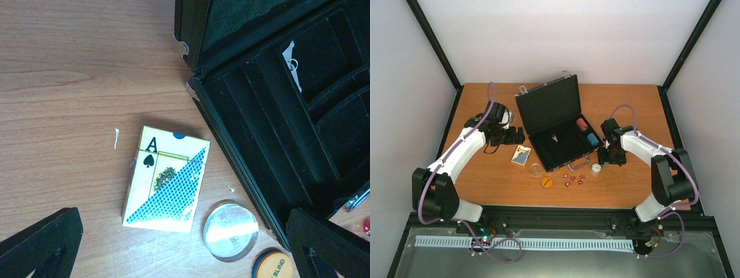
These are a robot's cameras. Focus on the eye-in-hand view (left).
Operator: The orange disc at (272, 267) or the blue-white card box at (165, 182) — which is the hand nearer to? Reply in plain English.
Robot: The nearer one: the blue-white card box.
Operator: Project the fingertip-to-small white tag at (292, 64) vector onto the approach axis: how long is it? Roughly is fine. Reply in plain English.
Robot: Approx. 19 centimeters.
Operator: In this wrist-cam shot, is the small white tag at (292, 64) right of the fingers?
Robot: Yes.
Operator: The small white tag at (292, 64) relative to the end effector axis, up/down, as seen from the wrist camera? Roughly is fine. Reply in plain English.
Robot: Move 4 centimeters up.
